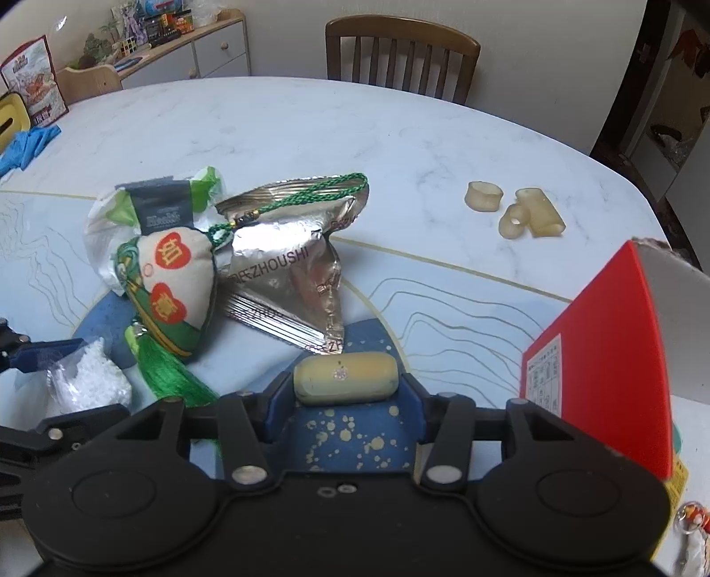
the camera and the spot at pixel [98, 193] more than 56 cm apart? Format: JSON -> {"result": false}
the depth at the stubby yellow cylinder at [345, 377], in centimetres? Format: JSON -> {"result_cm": 13.9}
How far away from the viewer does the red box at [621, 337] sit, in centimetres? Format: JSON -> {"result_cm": 9.0}
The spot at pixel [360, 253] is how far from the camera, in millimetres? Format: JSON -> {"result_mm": 222}
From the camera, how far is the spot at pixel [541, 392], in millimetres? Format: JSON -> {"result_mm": 144}
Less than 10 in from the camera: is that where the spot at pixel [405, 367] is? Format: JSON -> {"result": true}
